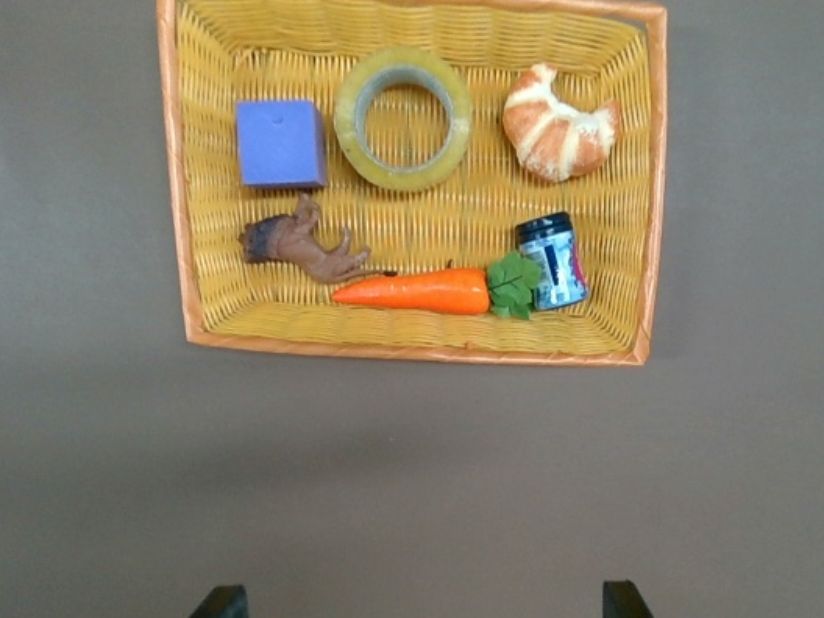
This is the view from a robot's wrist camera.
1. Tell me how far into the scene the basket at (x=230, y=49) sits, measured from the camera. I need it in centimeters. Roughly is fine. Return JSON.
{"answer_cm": 50}
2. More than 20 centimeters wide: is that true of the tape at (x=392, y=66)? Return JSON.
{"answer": false}
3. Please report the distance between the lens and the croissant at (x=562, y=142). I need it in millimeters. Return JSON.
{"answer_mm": 494}
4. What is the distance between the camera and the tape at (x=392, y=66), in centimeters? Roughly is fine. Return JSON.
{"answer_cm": 48}
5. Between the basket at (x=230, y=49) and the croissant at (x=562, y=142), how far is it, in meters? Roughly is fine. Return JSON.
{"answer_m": 0.29}
